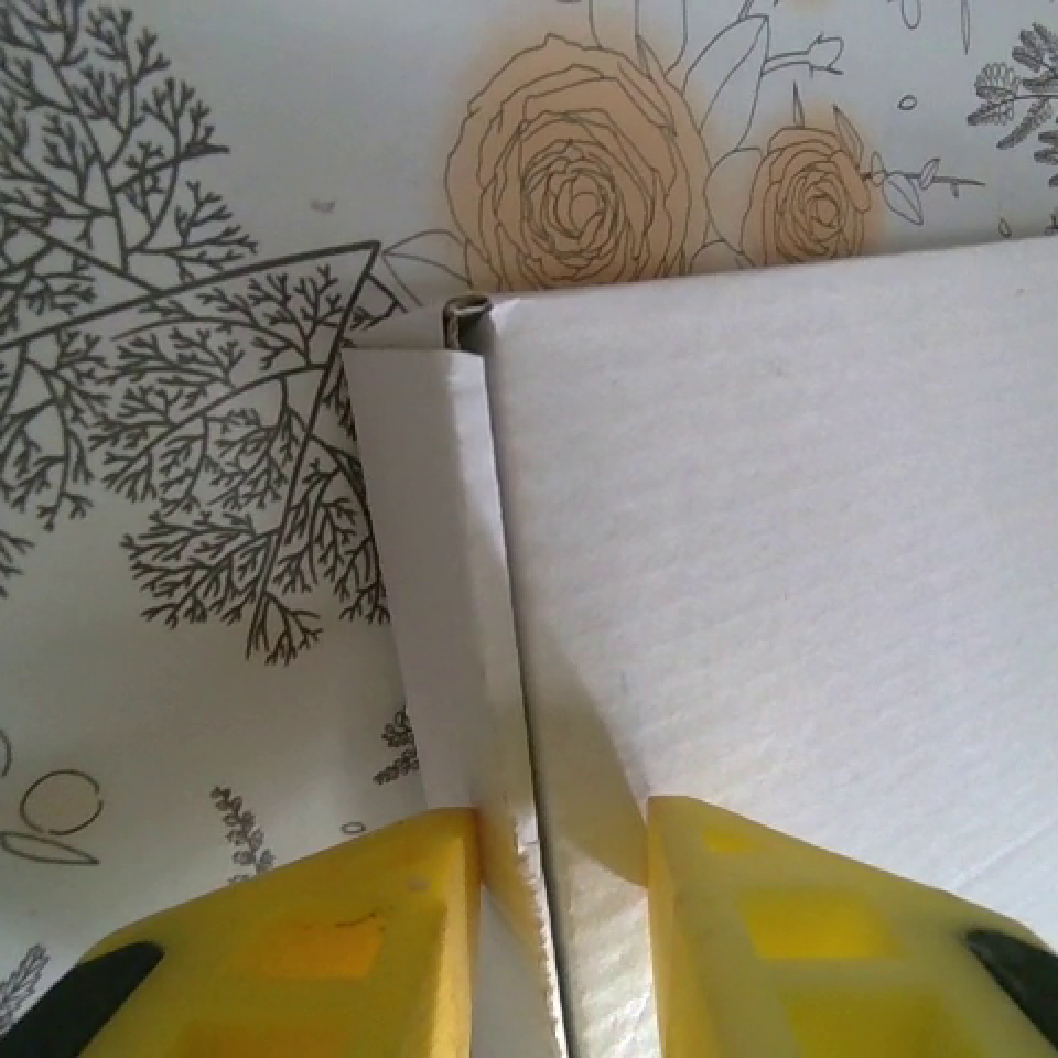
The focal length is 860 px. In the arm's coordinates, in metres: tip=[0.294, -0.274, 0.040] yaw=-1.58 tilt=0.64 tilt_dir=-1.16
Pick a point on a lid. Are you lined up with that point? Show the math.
Lid: at (869, 530)
Where the gripper would land if lowered vertically: (561, 844)
Error right in the image ≈ 0.043 m
Error up in the image ≈ 0.030 m
Image right, in the arm's axes = (cos(yaw), sin(yaw)) = (cos(-1.58), sin(-1.58)) = (-0.009, -1.000)
Image up, in the arm's axes = (-sin(yaw), cos(yaw)) = (1.000, -0.009)
Move = error right · image right + error up · image up = 0.043 · (-0.009, -1.000) + 0.030 · (1.000, -0.009) = (0.030, -0.043) m
Goal = tip + move = (0.294, -0.274) + (0.030, -0.043) = (0.324, -0.317) m
Length of the move = √(0.030² + (-0.043)²) = 0.052 m
Lined up (within 0.02 m)? 0.052 ≥ 0.02, so no
